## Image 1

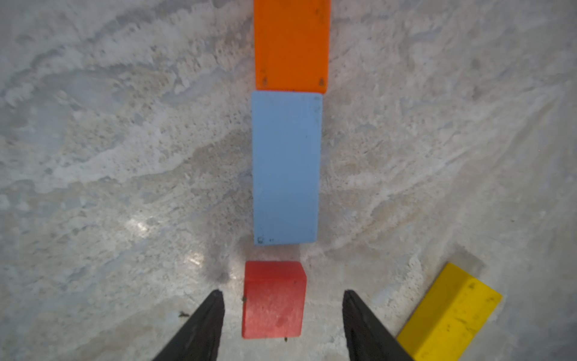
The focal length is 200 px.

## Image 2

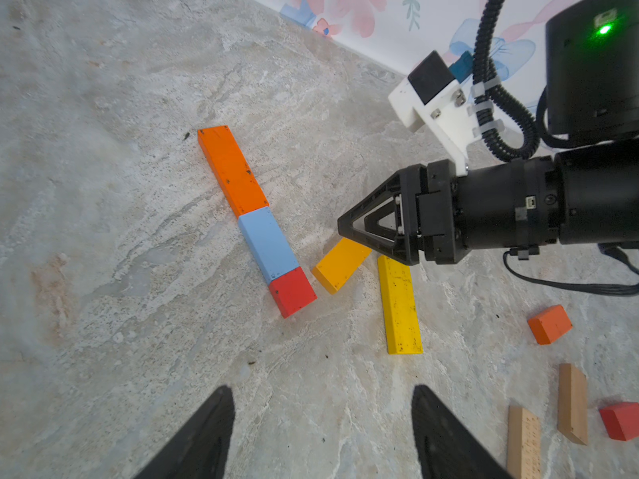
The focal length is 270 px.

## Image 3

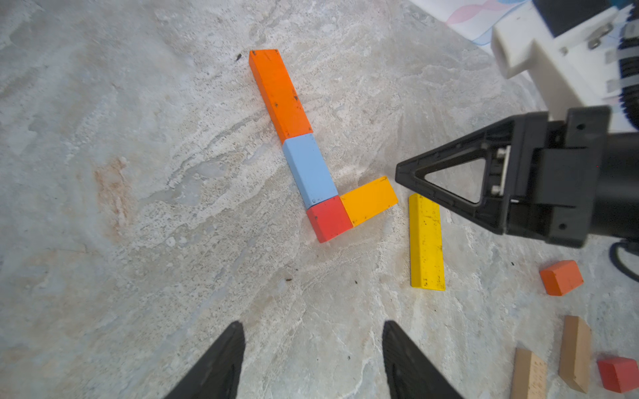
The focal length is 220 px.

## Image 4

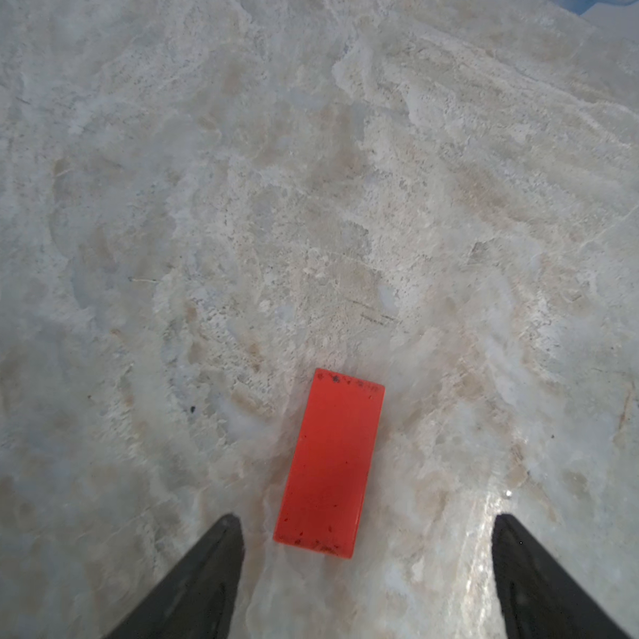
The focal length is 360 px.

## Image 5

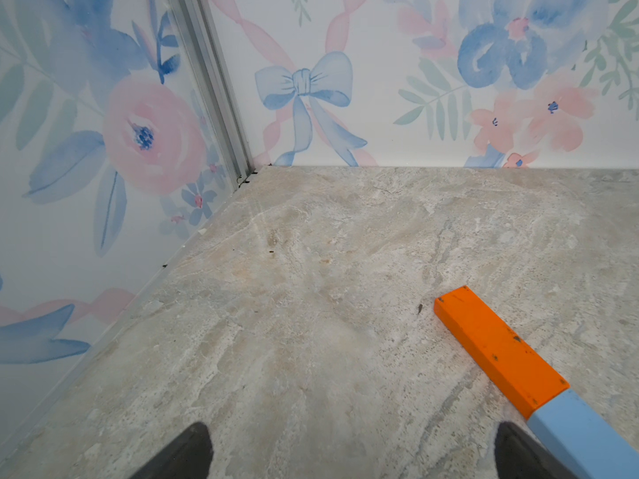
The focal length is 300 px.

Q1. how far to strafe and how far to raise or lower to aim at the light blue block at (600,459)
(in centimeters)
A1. right 11.8 centimetres, then down 5.4 centimetres

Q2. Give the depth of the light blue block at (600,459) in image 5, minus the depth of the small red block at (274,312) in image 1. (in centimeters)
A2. 4.5 centimetres

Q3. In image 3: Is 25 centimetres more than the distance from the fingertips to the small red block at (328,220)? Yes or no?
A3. yes

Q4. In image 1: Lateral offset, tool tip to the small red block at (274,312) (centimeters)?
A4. left 0.5 centimetres

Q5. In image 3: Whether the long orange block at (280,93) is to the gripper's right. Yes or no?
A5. no

